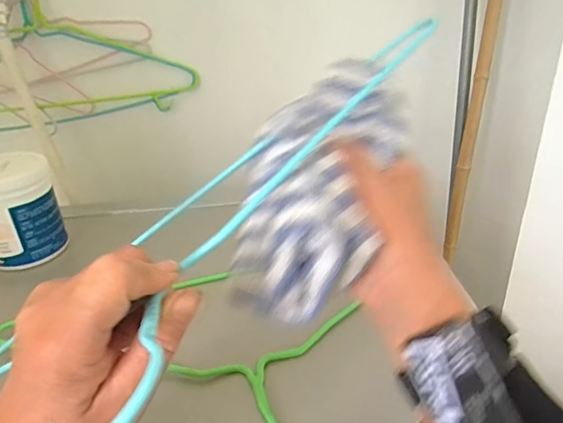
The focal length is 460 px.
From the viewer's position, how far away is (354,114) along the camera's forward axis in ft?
1.018

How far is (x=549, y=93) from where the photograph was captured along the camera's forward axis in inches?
23.66

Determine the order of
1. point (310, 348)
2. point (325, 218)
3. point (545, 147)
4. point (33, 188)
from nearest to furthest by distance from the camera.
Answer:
point (325, 218), point (310, 348), point (33, 188), point (545, 147)

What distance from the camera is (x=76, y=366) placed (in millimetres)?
203

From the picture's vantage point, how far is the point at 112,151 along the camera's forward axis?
2.682ft

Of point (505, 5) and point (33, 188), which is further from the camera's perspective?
point (505, 5)

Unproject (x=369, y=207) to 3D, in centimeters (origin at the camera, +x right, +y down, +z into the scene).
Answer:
(5.1, -0.2, 26.2)

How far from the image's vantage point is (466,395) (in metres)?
0.203

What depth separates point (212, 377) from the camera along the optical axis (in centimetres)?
39.8

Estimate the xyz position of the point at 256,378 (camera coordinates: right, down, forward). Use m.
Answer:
(-0.021, 0.141, 0.389)

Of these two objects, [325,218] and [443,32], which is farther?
[443,32]

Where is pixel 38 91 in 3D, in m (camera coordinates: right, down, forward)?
(-0.405, -0.200, 0.792)

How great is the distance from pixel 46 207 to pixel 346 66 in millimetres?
419

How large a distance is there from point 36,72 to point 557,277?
0.986 meters

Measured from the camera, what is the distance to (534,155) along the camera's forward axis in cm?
64.3

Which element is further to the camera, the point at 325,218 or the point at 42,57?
the point at 42,57

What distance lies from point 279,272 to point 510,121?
612 millimetres

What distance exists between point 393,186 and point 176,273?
137mm

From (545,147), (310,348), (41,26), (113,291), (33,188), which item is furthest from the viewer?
(41,26)

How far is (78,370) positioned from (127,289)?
4.1 centimetres

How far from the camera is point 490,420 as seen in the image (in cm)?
20.4

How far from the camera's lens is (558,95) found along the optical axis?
0.598 m

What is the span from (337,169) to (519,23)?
58.0 centimetres
